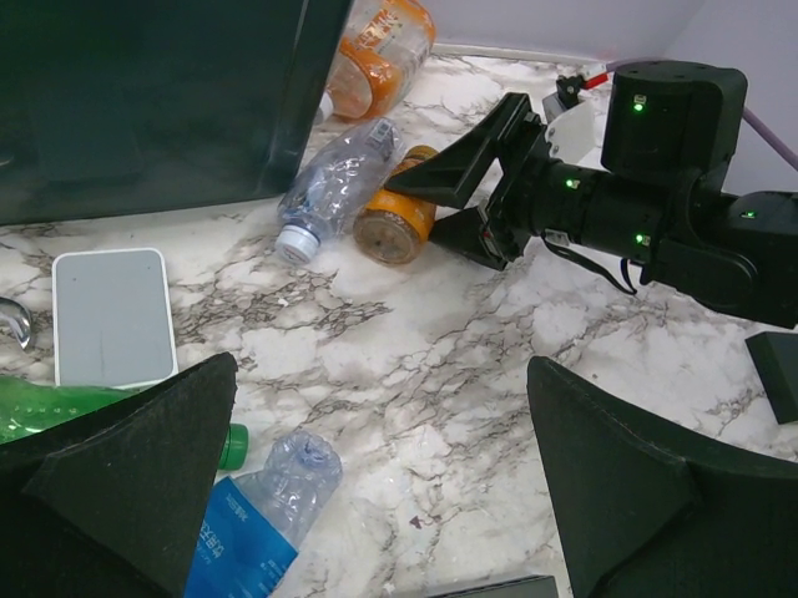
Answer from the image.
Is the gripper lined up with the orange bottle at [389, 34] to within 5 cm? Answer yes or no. no
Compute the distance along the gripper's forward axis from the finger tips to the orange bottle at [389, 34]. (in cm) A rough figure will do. The along-axis distance from the fingertips to the orange bottle at [389, 34] works out to 44 cm.
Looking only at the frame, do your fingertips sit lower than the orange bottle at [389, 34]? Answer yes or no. Yes.
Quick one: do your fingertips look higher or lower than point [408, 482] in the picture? In the picture, the fingertips appear higher than point [408, 482].
